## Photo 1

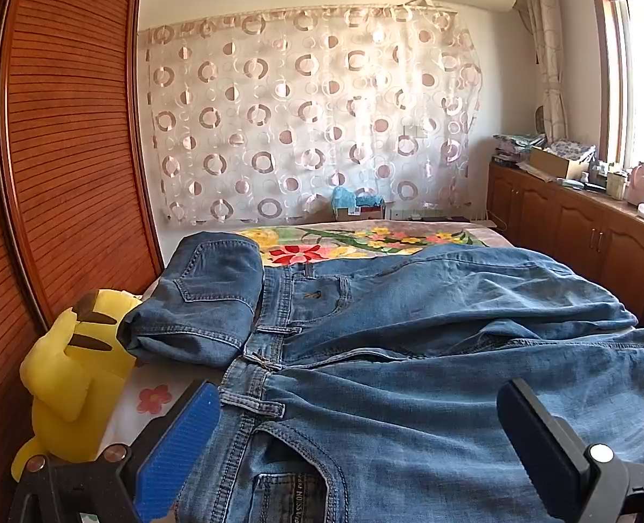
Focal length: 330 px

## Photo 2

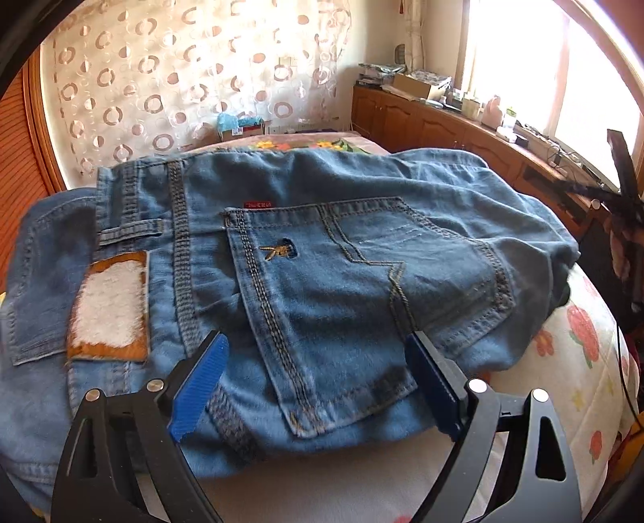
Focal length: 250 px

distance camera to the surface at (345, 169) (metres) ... 0.2
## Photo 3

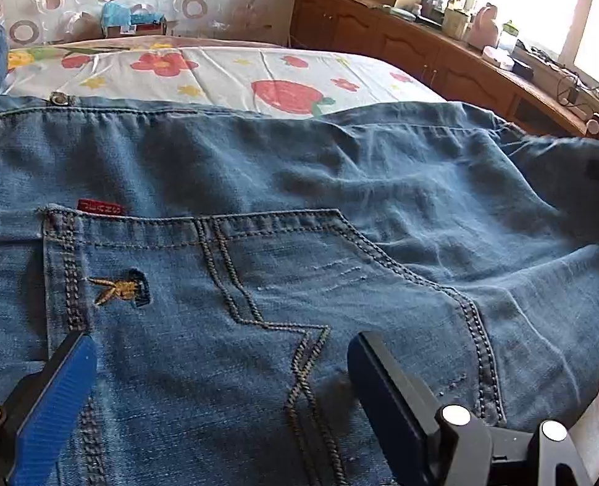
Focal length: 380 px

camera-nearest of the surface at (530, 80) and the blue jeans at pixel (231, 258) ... blue jeans at pixel (231, 258)
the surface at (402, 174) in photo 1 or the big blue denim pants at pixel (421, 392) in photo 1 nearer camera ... big blue denim pants at pixel (421, 392) in photo 1
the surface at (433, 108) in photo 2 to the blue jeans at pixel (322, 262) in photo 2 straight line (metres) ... 1.5
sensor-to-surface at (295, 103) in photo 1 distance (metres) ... 1.8
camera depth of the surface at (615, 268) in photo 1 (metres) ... 1.0
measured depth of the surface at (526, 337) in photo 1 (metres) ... 0.3
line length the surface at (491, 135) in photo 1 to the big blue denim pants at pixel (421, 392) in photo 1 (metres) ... 2.2
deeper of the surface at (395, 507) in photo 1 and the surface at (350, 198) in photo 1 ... surface at (350, 198) in photo 1
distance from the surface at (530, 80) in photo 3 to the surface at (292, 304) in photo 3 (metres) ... 1.6
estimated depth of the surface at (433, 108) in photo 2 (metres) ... 1.1
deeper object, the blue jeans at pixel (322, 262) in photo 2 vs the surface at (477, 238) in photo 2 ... surface at (477, 238) in photo 2
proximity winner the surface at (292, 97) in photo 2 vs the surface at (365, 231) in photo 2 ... surface at (365, 231) in photo 2
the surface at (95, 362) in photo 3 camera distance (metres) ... 0.1
